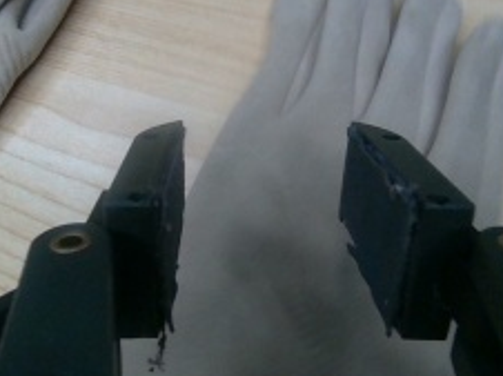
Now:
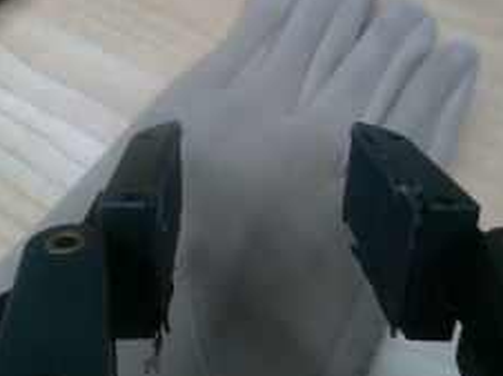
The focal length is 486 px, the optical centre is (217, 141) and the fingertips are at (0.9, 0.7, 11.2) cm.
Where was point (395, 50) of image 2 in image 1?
[430, 38]
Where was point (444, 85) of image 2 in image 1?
[488, 67]
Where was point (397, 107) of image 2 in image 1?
[450, 99]
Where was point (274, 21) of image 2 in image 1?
[306, 32]
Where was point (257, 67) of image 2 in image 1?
[307, 85]
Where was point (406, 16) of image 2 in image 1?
[430, 1]
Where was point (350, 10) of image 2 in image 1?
[377, 5]
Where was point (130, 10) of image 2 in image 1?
[160, 48]
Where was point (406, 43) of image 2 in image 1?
[438, 29]
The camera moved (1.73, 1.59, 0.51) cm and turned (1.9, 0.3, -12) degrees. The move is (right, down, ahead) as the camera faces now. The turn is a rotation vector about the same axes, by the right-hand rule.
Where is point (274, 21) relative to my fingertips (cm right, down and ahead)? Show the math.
In image 1: (306, 32)
Lens distortion: small
With the camera's turn undone = (306, 32) rotated by (-1.9, -0.3, 12) degrees = (322, 69)
Shift in x = 322 − 274 = 48 px
Pixels from centre = 322 − 217 = 105 px
Depth = (focal length × move right − pixels from centre × move ahead) / shift = (486 × 1.73 − 105 × 0.51) / 48 = (840.78 − 53.55) / 48 = 787.23 / 48 = 16.4 cm
Right of the camera = (x − centre x) × depth / focal length = (274 − 217) × 16.4 / 486 = 1.9 cm
Down from the camera = (y − centre y) × depth / focal length = (21 − 141) × 16.4 / 486 = -4.0 cm
Offset = (right, down, depth) − fingertips = (1.9, -4.0, 16.4) − (0.9, 0.7, 11.2) = (1.0, -4.7, 5.2) cm
If I closed now, would that point be between the fingertips? no
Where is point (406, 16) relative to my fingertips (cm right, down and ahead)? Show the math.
In image 1: (430, 1)
Lens distortion: small
With the camera's turn undone = (430, 1) rotated by (-1.9, -0.3, 12) degrees = (448, 65)
Shift in y = 65 − 16 = 49 px
Pixels from centre = 65 − 141 = -76 px
Depth = (focal length × move down − pixels from centre × move ahead) / shift = (486 × 1.59 − (-76) × 0.51) / 49 = (772.74 − (-38.76)) / 49 = 811.5 / 49 = 16.6 cm
Right of the camera = (x − centre x) × depth / focal length = (406 − 217) × 16.6 / 486 = 6.5 cm
Down from the camera = (y − centre y) × depth / focal length = (16 − 141) × 16.6 / 486 = -4.3 cm
Offset = (right, down, depth) − fingertips = (6.5, -4.3, 16.6) − (0.9, 0.7, 11.2) = (5.6, -5.0, 5.4) cm
If I closed now, would that point be between the fingertips? no
